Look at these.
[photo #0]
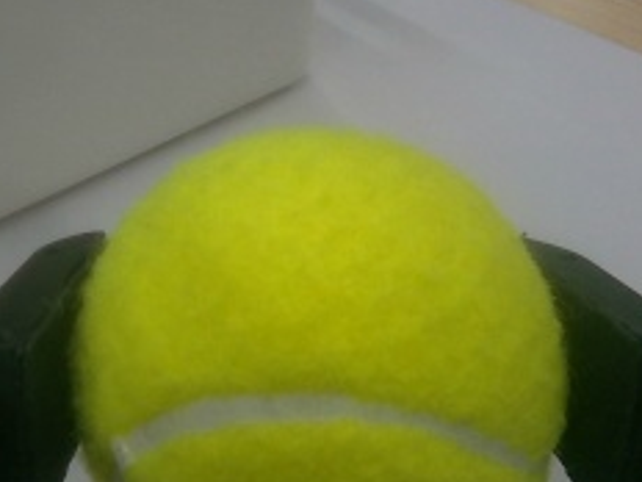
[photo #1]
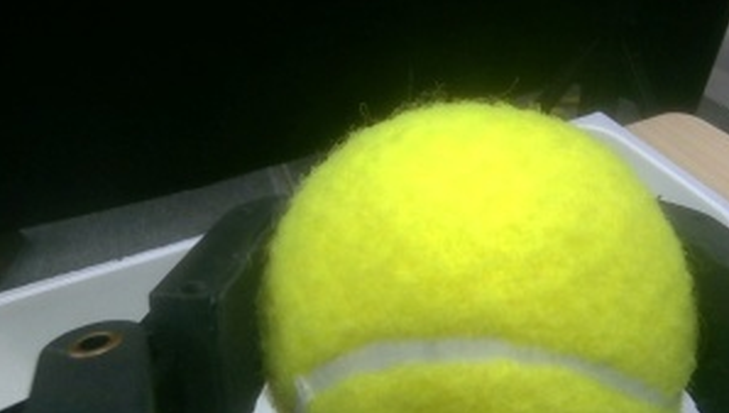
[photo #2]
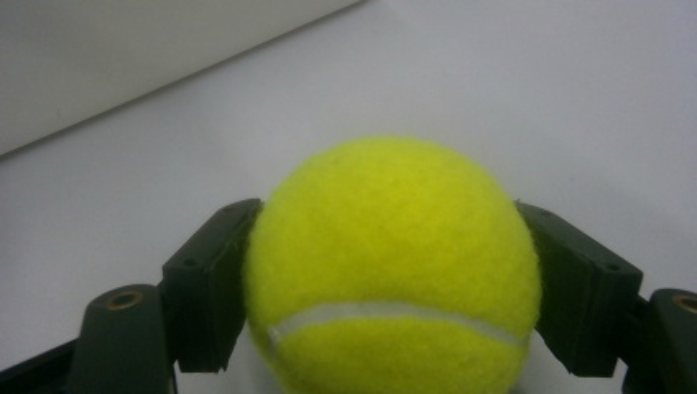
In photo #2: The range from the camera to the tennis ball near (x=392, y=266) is 6.0 centimeters.
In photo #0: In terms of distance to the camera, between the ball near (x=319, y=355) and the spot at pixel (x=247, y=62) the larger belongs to the spot at pixel (x=247, y=62).
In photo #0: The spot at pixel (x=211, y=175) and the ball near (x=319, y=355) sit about 2.6 centimeters from each other.
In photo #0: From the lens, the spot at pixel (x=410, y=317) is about 6.6 centimeters away.
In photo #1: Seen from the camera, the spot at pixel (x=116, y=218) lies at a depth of 143.8 centimeters.
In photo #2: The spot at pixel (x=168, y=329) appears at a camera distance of 6.0 centimeters.
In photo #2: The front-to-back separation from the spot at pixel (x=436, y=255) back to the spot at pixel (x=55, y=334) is 5.9 centimeters.
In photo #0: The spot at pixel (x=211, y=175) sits 7.3 centimeters from the camera.
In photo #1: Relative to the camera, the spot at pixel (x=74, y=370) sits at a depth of 6.2 centimeters.
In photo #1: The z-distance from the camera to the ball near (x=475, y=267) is 6.2 centimeters.
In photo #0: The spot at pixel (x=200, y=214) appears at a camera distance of 7.0 centimeters.
